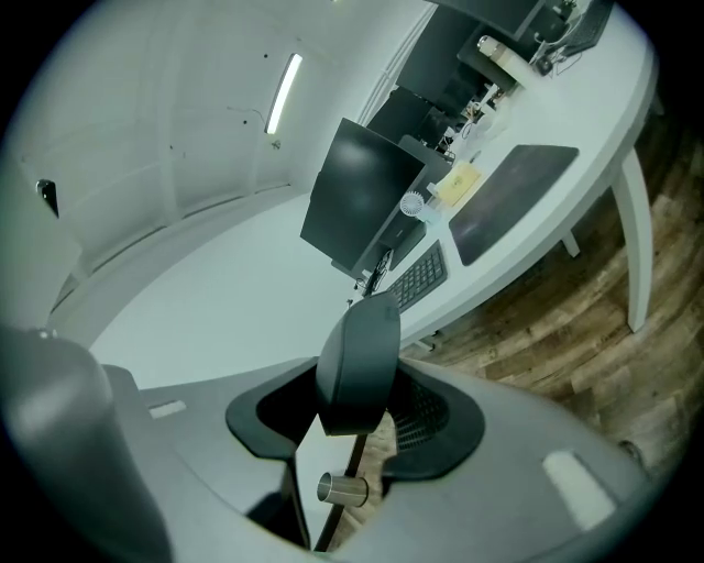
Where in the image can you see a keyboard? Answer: (x=419, y=276)
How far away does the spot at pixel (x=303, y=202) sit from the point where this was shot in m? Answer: 3.15
